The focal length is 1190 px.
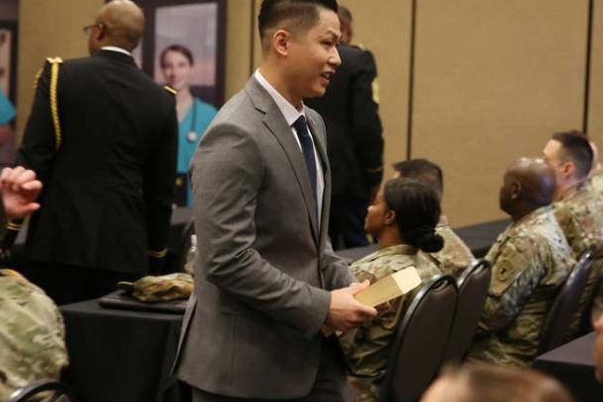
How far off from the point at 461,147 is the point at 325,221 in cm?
589

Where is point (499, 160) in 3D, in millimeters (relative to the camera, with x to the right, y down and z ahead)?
(1431, -292, 8566)

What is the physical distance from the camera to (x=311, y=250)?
280 centimetres

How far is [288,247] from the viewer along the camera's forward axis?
2749 mm

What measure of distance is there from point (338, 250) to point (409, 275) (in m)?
3.47

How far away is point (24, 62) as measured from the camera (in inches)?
373

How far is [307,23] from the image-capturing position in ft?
9.11

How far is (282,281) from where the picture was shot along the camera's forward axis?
2.62m

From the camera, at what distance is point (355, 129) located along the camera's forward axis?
6165 mm

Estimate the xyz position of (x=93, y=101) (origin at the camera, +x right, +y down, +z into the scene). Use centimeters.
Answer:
(-74, -36, 426)

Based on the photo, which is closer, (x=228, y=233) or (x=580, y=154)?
(x=228, y=233)

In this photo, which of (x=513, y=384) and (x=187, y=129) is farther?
(x=187, y=129)

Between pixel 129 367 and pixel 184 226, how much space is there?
9.19 ft

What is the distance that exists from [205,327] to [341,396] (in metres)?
0.40

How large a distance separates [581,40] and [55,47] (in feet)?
13.3

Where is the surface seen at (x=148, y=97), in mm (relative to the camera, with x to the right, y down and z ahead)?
(-560, -379, 4363)

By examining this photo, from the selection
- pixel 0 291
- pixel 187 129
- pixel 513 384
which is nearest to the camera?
pixel 513 384

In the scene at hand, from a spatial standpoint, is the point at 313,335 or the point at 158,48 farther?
the point at 158,48

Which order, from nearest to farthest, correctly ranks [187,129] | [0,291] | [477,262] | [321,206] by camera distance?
[0,291] → [321,206] → [477,262] → [187,129]

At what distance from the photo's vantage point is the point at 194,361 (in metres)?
2.71

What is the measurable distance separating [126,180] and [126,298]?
2.34 feet

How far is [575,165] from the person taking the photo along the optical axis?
6083mm

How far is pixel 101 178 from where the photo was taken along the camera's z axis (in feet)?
14.1
